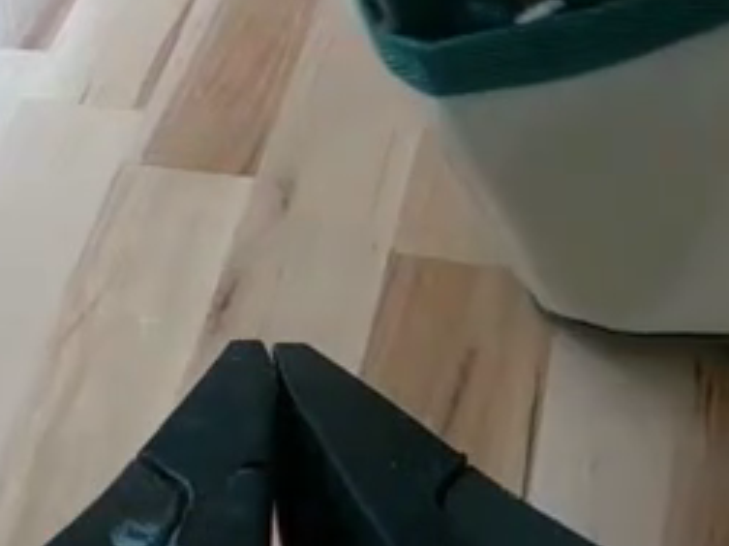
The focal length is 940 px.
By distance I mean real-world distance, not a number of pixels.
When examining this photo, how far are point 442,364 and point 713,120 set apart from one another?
9.4cm

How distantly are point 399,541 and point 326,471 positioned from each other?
0.015 metres

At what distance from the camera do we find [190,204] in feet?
0.910

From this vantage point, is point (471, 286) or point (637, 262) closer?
point (637, 262)

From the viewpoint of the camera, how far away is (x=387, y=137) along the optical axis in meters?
0.285

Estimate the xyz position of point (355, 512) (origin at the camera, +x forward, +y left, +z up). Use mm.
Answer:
(72, 1, -18)

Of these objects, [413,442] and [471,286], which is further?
[471,286]

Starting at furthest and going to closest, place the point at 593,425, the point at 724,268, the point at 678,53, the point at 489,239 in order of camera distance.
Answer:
the point at 489,239, the point at 593,425, the point at 724,268, the point at 678,53

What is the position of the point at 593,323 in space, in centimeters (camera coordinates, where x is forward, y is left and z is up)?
(22.8, -5.1, -1.1)

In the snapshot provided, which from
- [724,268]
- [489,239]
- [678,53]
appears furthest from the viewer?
[489,239]

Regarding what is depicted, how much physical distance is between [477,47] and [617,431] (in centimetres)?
11.0

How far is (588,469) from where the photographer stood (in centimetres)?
22.6

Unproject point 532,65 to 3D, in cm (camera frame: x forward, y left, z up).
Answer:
(16.3, -2.7, 3.5)

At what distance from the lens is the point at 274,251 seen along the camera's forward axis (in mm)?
266

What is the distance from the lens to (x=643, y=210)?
194 millimetres

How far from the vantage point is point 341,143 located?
0.935 ft

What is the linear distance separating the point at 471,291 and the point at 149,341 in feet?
0.285

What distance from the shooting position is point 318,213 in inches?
10.69

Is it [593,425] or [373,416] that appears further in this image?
[593,425]

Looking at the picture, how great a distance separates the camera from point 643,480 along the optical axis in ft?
0.736

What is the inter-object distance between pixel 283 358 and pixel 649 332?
15.1 centimetres

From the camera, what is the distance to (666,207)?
193 millimetres

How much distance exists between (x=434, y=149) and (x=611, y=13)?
5.02 inches
